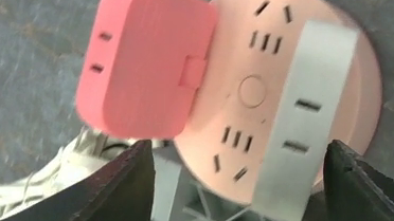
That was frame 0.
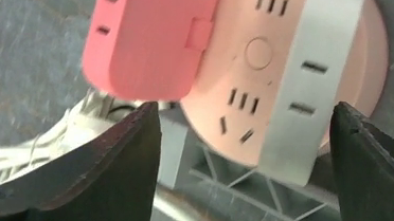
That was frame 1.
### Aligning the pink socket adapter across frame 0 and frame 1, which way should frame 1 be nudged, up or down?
Down

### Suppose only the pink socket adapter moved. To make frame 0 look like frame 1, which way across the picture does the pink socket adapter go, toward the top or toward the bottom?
Toward the top

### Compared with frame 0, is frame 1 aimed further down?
Yes

